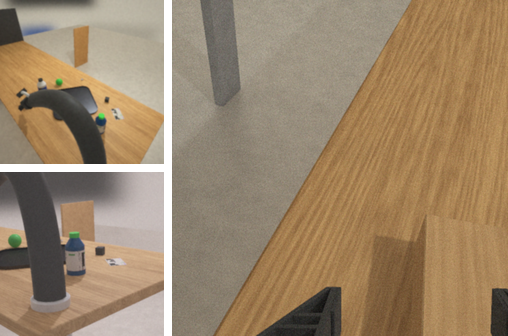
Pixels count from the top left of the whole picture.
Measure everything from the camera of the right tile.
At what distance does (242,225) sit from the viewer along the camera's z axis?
1243mm

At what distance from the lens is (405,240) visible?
24.8 centimetres

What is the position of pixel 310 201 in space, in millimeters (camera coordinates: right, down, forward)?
(-18, 21, 264)

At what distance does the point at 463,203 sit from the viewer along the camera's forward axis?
27.2 centimetres

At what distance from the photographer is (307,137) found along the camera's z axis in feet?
5.041

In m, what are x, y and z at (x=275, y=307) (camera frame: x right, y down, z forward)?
(-0.031, 0.068, 0.214)

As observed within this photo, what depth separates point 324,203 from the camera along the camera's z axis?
26.3 cm

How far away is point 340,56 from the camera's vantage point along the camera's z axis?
6.401ft

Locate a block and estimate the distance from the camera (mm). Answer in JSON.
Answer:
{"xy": [458, 276], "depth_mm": 198}

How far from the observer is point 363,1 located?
2.395 meters

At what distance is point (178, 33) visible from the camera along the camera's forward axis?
1951 millimetres
